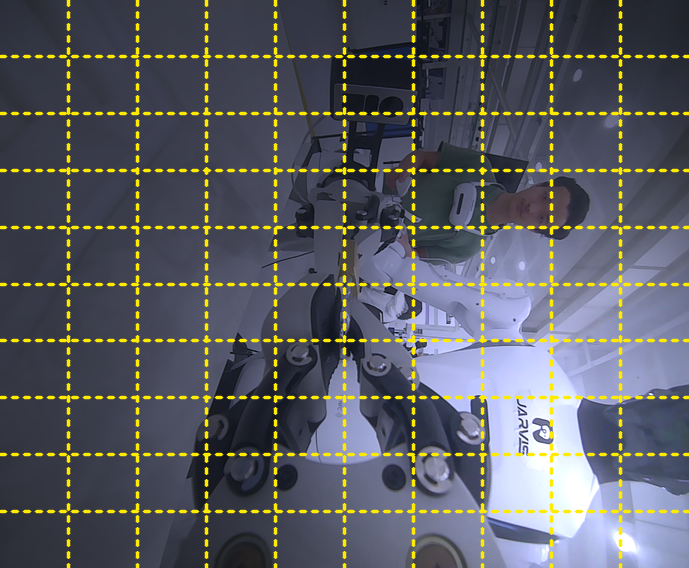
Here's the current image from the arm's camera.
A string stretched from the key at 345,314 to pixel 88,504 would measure 0.38 m.
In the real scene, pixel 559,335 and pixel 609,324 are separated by 0.87 m, point to point.
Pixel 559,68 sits 3.21 m from the camera.
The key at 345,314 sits 0.11 m from the camera.
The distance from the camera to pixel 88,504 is 0.25 m.
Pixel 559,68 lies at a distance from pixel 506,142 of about 1.32 m.
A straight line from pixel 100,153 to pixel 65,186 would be 0.05 m long.
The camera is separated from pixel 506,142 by 4.46 m.
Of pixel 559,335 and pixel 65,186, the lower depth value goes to pixel 65,186.
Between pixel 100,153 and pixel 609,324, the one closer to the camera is pixel 100,153.
